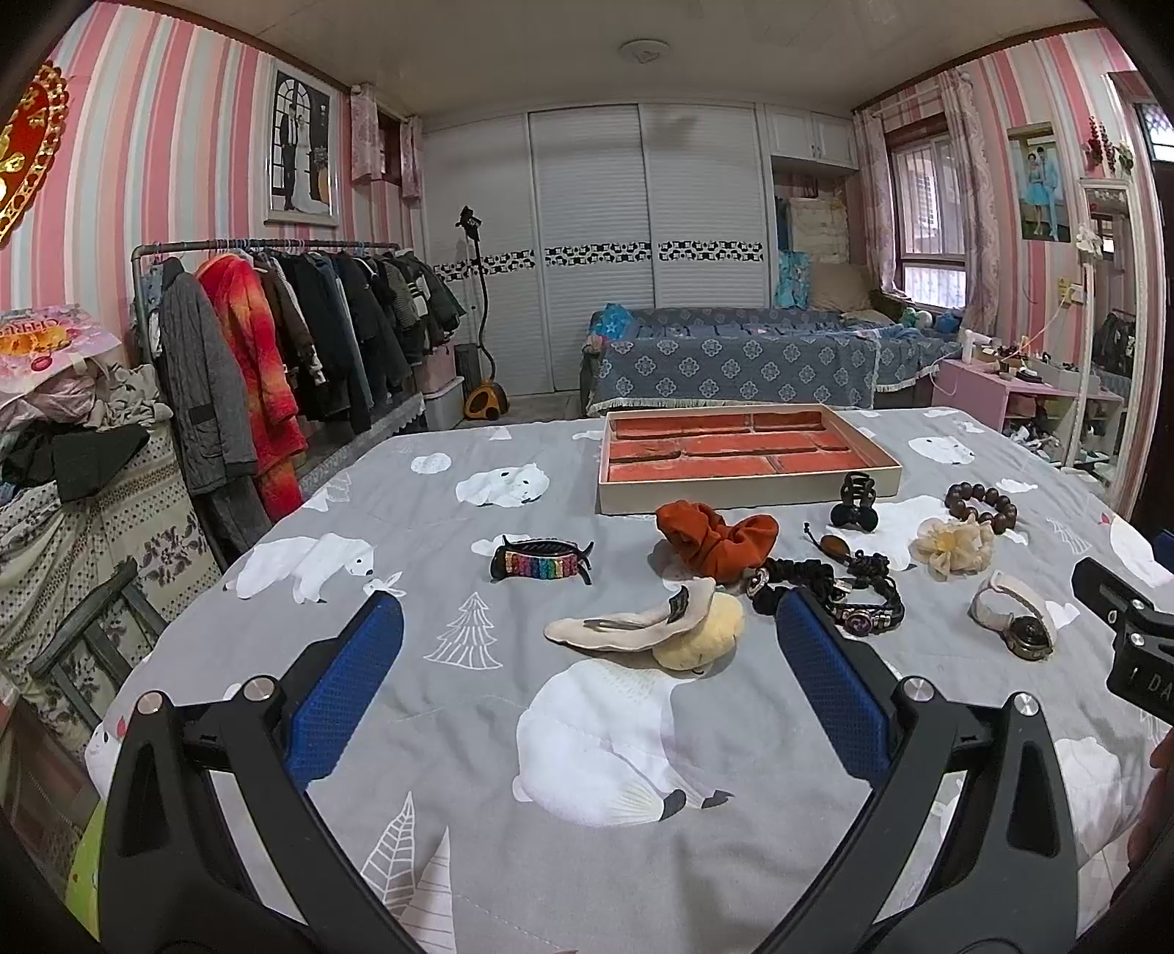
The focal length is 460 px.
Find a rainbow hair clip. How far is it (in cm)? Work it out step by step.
Location: (541, 563)
Edges: (490, 558), (590, 565)
Apparent size = sqrt((590 - 490)**2 + (565 - 558)**2) = 100 px
Actual size ~ 8.2 cm
Depth = focal length * actual size / apparent size = 460 * 8.2 / 100 = 37.7 cm
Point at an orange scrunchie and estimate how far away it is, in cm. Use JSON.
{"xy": [716, 540], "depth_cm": 32.8}
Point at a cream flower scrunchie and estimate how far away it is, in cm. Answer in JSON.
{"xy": [951, 547], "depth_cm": 28.5}
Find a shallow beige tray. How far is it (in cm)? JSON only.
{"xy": [742, 494], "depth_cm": 42.1}
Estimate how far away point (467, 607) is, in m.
0.325
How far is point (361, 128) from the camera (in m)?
2.049
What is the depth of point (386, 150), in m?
2.767
